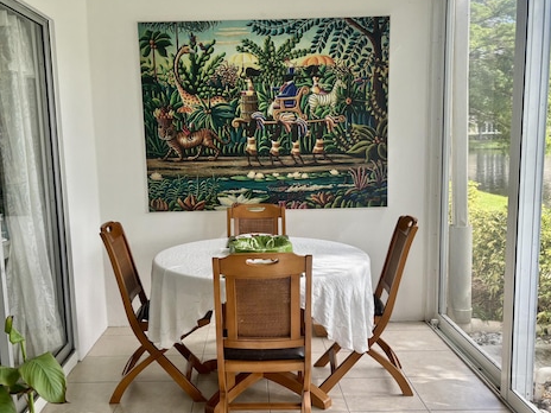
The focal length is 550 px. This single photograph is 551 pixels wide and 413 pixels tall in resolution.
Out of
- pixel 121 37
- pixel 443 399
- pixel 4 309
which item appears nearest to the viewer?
pixel 4 309

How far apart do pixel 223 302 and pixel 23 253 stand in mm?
1131

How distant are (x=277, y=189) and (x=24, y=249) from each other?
193cm

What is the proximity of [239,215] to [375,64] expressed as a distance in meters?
1.50

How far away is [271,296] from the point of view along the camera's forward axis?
2405mm

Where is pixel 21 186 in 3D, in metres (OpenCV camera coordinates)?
(-1.36, -0.11, 2.88)

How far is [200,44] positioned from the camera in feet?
13.3

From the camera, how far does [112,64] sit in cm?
405

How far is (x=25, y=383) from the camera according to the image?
47.5 inches

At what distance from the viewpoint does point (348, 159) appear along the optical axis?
4.18m

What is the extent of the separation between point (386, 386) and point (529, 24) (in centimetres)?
207

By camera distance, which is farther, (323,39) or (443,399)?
(323,39)

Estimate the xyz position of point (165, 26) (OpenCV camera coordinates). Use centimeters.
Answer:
(-80, -131, 403)

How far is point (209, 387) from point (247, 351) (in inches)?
32.4

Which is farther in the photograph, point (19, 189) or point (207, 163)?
point (207, 163)

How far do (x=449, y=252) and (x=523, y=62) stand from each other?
1.64m

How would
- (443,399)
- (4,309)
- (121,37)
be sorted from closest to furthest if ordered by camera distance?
1. (4,309)
2. (443,399)
3. (121,37)

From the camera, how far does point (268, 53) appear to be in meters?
4.08

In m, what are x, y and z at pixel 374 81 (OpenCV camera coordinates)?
(0.73, -0.92, 4.13)

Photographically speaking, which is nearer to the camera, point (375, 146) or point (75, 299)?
point (75, 299)

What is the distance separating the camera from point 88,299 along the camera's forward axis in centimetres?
385

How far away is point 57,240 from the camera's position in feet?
11.1

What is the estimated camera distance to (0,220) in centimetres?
261
